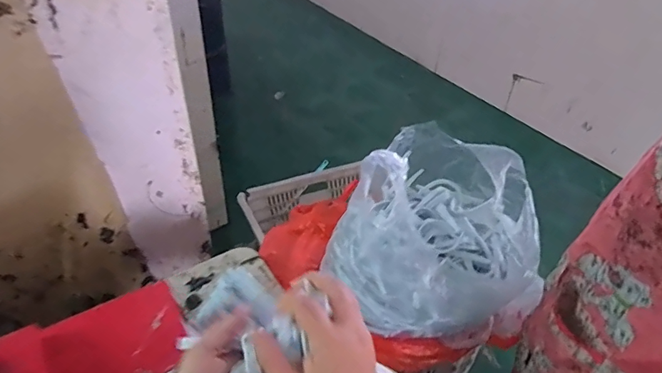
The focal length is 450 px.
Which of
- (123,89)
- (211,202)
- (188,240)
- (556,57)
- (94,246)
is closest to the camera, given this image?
(123,89)

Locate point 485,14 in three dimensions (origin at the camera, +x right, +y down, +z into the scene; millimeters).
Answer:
(902, -1000, 2639)

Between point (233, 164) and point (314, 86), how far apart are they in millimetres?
615

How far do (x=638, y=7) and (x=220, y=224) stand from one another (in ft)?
6.78

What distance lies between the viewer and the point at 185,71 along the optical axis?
1411 mm

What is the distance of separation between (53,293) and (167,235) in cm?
24.2

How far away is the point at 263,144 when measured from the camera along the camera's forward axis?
2.36 metres

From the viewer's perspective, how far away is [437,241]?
0.80 meters

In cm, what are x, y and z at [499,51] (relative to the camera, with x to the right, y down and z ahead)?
(96.8, -77.4, 260.1)

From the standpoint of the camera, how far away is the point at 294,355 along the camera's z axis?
36.1 centimetres

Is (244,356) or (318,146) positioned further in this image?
(318,146)

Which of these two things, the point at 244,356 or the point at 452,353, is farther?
the point at 452,353

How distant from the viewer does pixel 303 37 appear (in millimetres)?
2590

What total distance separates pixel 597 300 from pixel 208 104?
4.242 ft

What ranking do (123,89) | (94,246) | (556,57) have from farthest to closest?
1. (556,57)
2. (94,246)
3. (123,89)

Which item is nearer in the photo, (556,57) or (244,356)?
(244,356)

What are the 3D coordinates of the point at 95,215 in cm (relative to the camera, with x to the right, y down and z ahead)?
(-44.8, 5.5, 86.1)

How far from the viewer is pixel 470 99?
8.913ft

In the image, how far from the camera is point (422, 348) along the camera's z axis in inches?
32.86

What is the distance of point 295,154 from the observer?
7.726 ft

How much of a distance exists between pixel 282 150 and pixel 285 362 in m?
2.02

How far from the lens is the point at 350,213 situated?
81.0 cm

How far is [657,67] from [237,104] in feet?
6.50
